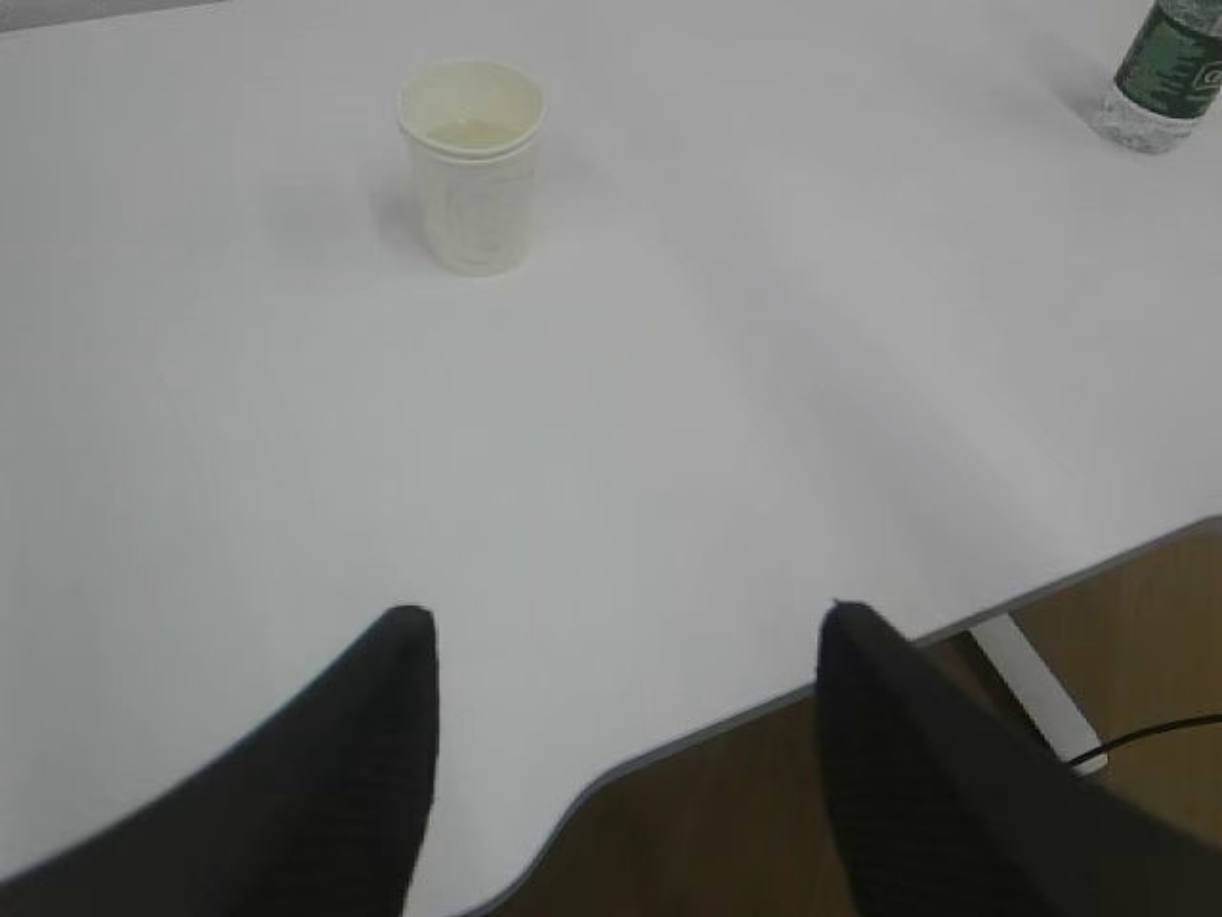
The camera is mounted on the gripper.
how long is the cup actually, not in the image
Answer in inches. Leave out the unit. 4.1
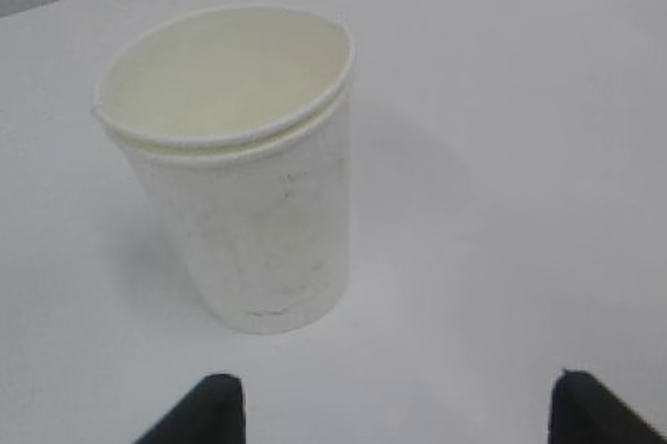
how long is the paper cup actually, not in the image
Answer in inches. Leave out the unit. 4.0
